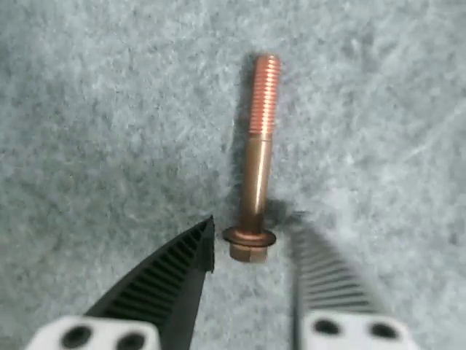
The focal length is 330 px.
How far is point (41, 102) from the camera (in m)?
0.133
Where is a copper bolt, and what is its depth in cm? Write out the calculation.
Pixel: (256, 156)
Edges: (248, 262), (253, 71)
Span in pixels = √((253 - 248)² + (262 - 71)²) = 191 px
True span ≈ 7.0 cm
Depth = focal length × true span / span in pixels = 330 × 7.0 / 191 = 12.1 cm
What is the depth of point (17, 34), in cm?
12.9
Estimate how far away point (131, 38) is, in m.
0.123
